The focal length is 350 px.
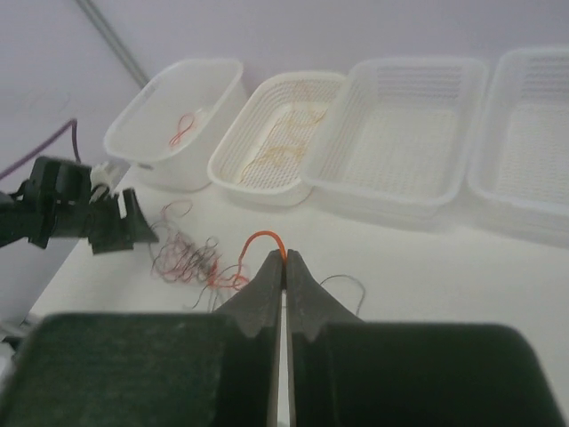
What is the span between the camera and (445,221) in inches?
23.43

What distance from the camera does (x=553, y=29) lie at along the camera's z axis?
586mm

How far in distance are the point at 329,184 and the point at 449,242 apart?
221 millimetres

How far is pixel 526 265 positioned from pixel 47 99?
1.046 metres

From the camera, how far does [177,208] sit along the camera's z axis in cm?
82.2

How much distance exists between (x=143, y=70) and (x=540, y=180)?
1024 mm

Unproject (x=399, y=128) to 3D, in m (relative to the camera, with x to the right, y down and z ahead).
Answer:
(0.243, -0.191, 0.738)

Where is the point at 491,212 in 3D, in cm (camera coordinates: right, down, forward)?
(31.5, -0.9, 52.8)

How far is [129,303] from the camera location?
709 mm

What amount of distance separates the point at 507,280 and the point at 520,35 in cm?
43.6

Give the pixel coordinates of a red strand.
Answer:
(182, 129)

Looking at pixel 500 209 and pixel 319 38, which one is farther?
pixel 319 38

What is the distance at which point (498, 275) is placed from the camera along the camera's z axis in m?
0.522

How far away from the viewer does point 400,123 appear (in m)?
0.745

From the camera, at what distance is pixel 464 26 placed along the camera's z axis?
62.6 centimetres

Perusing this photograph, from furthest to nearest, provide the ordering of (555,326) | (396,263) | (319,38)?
(319,38) → (396,263) → (555,326)

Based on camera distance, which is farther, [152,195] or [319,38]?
[152,195]

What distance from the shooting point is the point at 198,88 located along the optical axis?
37.96 inches
